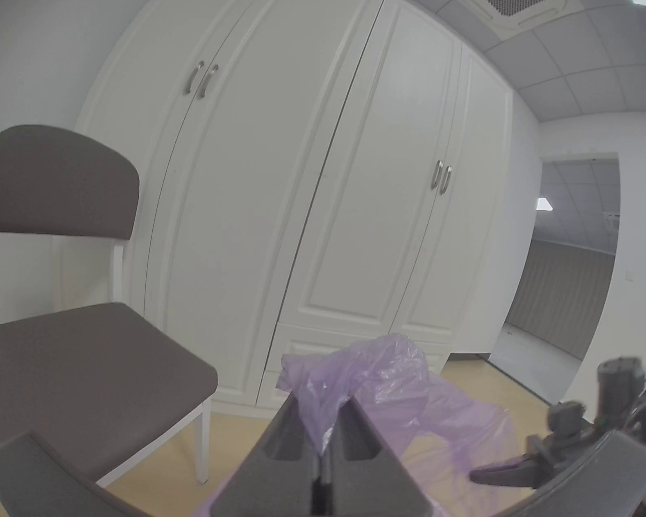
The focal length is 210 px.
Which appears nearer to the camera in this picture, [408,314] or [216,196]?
[216,196]

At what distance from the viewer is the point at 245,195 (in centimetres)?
52.2

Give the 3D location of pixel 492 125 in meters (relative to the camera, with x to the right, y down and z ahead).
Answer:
(0.744, -0.593, 0.692)

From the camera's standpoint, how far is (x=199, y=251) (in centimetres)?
51.4

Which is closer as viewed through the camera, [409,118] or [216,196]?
[216,196]

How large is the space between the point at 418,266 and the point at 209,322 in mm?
695

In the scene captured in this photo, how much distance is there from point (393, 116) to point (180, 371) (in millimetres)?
845

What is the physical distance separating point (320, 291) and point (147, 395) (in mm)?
489

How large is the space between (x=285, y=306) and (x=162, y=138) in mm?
584

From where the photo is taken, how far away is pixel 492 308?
1.738 m

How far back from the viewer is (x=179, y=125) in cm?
43.9

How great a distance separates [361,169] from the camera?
589mm

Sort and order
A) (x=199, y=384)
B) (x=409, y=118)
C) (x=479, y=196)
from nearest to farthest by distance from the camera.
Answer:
(x=199, y=384) → (x=409, y=118) → (x=479, y=196)

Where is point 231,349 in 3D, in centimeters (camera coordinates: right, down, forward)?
(-28.0, 27.6, 58.4)

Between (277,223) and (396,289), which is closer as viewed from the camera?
(277,223)

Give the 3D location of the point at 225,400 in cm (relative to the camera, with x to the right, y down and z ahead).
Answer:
(-34.4, 49.9, 61.0)

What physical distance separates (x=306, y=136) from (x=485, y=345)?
253.9 cm

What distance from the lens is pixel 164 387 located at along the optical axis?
0.787ft

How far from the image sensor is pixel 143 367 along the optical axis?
0.257 m

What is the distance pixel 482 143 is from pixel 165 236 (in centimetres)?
117.3

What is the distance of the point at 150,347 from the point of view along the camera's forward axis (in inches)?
12.24

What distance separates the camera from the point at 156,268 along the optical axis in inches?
19.20

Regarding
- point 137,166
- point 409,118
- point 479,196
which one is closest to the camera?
point 137,166
